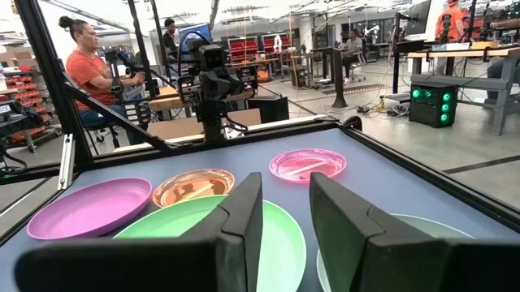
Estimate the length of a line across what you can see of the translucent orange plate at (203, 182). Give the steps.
Actual size ≈ 15.7 cm
Edge pixels: (153, 194), (233, 177)
Apparent size = √((233 - 153)² + (194 - 177)²) = 82 px
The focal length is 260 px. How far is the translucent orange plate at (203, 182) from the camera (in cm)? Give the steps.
Depth = focal length · actual size / apparent size = 260 · 15.7 / 82 = 49.8 cm
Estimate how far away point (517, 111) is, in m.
2.783
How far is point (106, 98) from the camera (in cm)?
219.5
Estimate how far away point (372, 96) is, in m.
4.212
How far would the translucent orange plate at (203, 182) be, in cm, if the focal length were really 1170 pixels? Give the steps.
Depth = focal length · actual size / apparent size = 1170 · 15.7 / 82 = 224.0 cm
